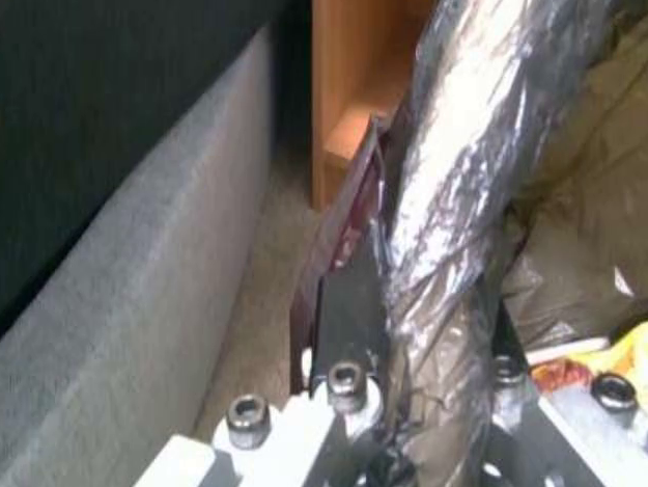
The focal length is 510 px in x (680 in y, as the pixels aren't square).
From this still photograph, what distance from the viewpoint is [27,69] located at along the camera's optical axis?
232 mm

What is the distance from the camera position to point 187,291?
1.214 ft

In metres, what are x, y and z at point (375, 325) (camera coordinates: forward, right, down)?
(0.105, 0.011, 0.013)

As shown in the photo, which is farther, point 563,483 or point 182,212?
point 182,212

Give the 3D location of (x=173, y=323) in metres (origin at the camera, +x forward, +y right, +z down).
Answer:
(0.355, -0.103, 0.041)

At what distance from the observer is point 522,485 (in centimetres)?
9.4

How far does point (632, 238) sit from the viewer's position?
0.252 metres

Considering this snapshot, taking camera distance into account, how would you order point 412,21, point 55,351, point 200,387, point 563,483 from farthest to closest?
point 412,21
point 200,387
point 55,351
point 563,483

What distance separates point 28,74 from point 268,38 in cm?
27.7

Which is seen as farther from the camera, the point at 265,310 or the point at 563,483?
the point at 265,310

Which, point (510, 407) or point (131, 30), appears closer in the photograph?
point (510, 407)

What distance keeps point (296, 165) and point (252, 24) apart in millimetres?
176

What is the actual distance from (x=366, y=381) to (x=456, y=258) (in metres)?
0.026

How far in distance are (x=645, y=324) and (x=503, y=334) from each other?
0.654ft

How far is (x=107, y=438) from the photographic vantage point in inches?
11.90

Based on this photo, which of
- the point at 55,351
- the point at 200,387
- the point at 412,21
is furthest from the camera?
the point at 412,21

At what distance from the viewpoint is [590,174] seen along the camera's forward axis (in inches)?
9.64

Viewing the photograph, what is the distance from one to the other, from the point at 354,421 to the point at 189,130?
30.6 centimetres

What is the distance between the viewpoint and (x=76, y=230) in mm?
298

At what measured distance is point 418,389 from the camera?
0.318ft

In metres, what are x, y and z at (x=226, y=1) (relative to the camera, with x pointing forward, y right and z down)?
(0.369, -0.070, -0.131)

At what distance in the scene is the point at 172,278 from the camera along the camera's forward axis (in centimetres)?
34.4

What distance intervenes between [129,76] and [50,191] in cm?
6.6
